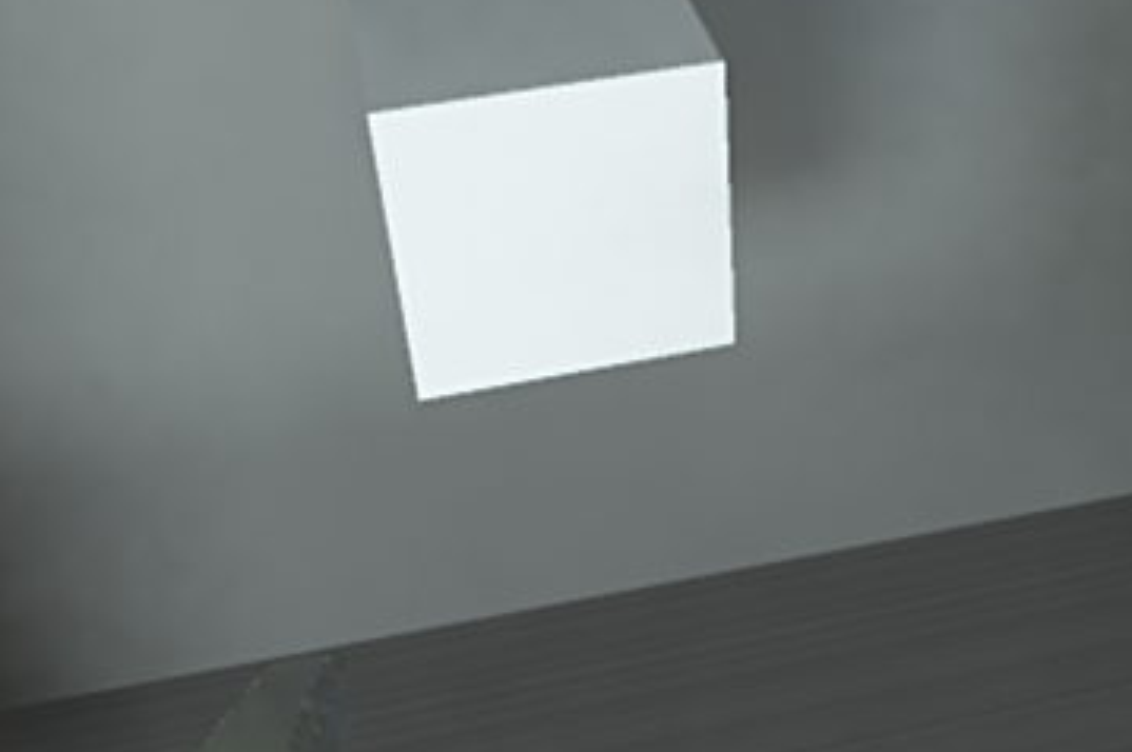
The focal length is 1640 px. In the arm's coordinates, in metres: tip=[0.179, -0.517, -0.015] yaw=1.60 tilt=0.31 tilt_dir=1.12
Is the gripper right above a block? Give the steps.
Block: pixel (548, 159)
Going straight down, the gripper lands at: (589, 241)
Error right in the image ~ -0.004 m
Error up in the image ~ 0.012 m
Image right, in the arm's axes = (cos(yaw), sin(yaw)) = (cos(1.60), sin(1.60)) = (-0.029, 1.000)
Image up, in the arm's axes = (-sin(yaw), cos(yaw)) = (-1.000, -0.029)
Move = error right * image right + error up * image up = -0.004 * (-0.029, 1.000) + 0.012 * (-1.000, -0.029) = (-0.012, -0.004) m
Goal = tip + move = (0.179, -0.517) + (-0.012, -0.004) = (0.167, -0.521) m
Distance to move = sqrt((-0.012)**2 + (-0.004)**2) = 0.013 m
Lined up (within 0.02 m)? 0.013 < 0.02, so yes
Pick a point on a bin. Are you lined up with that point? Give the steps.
Bin: pixel (1026, 200)
Going straight down, the gripper lands at: (589, 241)
Error right in the image ~ 0.074 m
Error up in the image ~ -0.028 m (measured parallel to the ground, though from here the point appears above the landing spot)
Image right, in the arm's axes = (cos(yaw), sin(yaw)) = (cos(1.60), sin(1.60)) = (-0.029, 1.000)
Image up, in the arm's axes = (-sin(yaw), cos(yaw)) = (-1.000, -0.029)
Move = error right * image right + error up * image up = 0.074 * (-0.029, 1.000) + (-0.028) * (-1.000, -0.029) = (0.026, 0.075) m
Goal = tip + move = (0.179, -0.517) + (0.026, 0.075) = (0.205, -0.442) m
Distance to move = sqrt(0.026**2 + 0.075**2) = 0.079 m
Lined up (within 0.02 m)? 0.079 >= 0.02, so no
